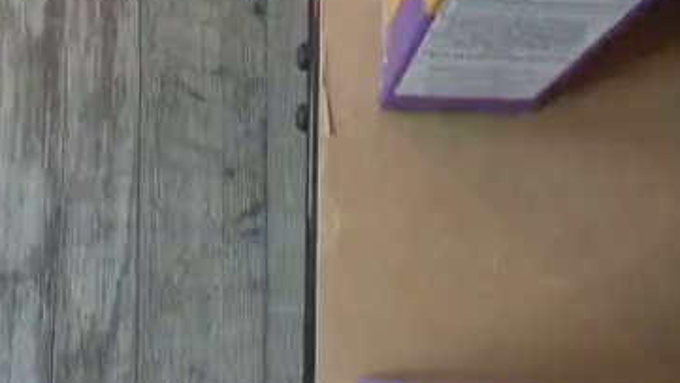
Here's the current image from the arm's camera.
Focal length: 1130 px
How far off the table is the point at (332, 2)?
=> 0.000 meters
